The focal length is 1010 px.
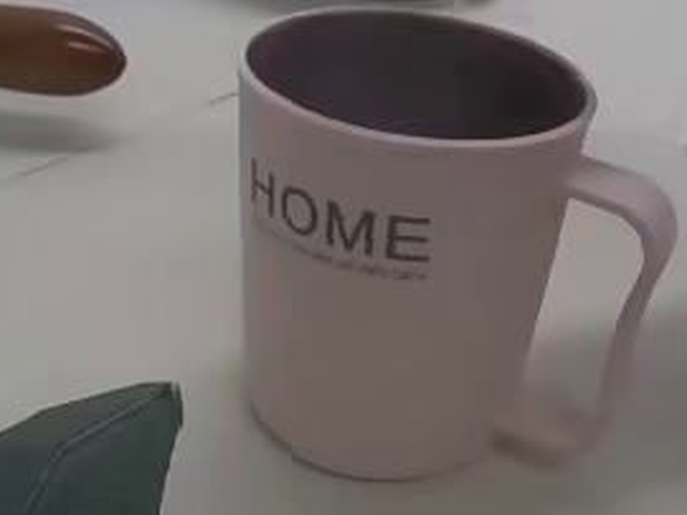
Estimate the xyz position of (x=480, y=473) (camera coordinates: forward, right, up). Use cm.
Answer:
(25.3, 3.5, -5.6)

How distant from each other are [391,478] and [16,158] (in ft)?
0.69

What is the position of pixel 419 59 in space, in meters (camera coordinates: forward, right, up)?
(0.260, 0.020, 0.050)

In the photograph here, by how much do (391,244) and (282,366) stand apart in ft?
0.16

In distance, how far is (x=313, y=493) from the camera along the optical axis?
0.801 ft

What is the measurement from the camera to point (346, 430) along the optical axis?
0.787 ft

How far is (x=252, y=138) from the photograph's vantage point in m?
0.22

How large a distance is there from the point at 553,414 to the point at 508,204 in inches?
3.45

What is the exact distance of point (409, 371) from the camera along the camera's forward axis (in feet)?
0.75

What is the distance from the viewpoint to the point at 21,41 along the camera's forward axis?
392 millimetres

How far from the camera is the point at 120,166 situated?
0.39 meters

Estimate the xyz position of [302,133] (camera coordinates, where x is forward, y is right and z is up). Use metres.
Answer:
(0.206, -0.008, 0.025)

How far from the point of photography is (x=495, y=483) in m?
0.25

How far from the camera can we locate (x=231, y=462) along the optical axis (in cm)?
25.2

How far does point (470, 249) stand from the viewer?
213mm
